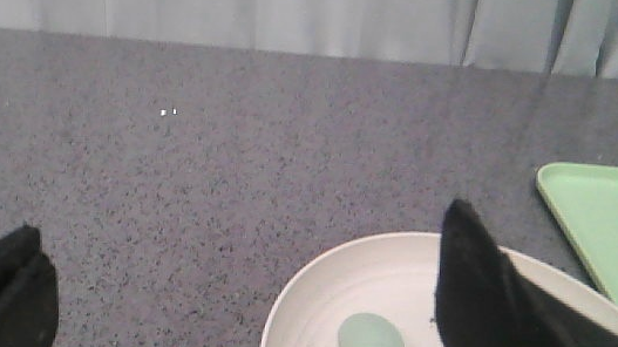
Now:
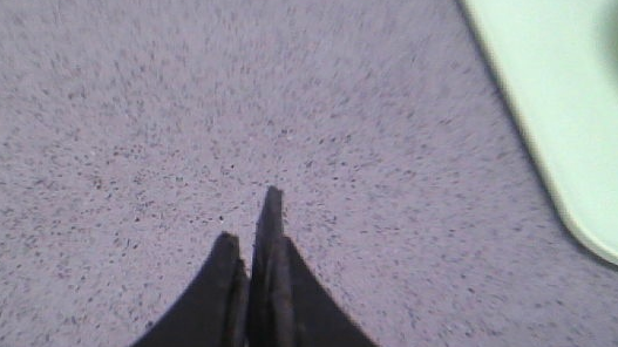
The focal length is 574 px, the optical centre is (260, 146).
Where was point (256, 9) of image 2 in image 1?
[370, 202]
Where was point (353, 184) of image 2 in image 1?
out of view
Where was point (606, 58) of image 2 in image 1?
out of view
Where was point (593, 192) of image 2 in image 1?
out of view
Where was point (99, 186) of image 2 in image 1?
[241, 322]
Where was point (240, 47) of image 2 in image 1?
[358, 228]
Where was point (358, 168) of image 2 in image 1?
hidden
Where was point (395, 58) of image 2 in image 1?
hidden
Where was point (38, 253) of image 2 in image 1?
out of view
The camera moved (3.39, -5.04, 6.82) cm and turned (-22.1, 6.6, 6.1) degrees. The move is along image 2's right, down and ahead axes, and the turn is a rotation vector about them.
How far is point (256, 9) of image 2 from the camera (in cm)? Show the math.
In image 1: (370, 202)
Lens distortion: small
With the camera's turn undone = (370, 202) rotated by (22.1, -6.6, -6.1) degrees = (298, -32)
Shift in x = 298 − 256 = 42 px
Pixels from centre = 298 − 260 = 38 px
Depth = (focal length × move right − pixels from centre × move ahead) ÷ shift = (574 × 3.39 − 38 × 6.82) ÷ 42 = (1945.86 − 259.16) ÷ 42 = 1686.7 ÷ 42 = 40.2 cm
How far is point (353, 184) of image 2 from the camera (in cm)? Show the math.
In image 1: out of view, so can't triangulate
Estimated depth ≈ 30.6 cm
